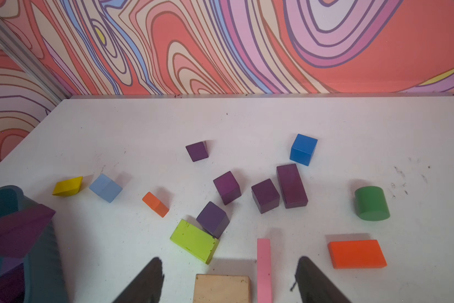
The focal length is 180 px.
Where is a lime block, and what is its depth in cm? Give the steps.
Pixel: (194, 240)
Edge pixels: (175, 229), (213, 253)
Apparent size = sqrt((213 - 175)**2 + (253 - 229)**2) = 45 px
True size ~ 6.3 cm
Depth = focal length * true size / apparent size = 180 * 6.3 / 45 = 25.2 cm
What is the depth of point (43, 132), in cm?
48.2
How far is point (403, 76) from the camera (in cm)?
34.7
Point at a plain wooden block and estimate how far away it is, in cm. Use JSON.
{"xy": [222, 292], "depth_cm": 19.7}
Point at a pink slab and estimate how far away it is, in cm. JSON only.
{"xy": [264, 272], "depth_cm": 20.2}
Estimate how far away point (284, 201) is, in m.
0.26
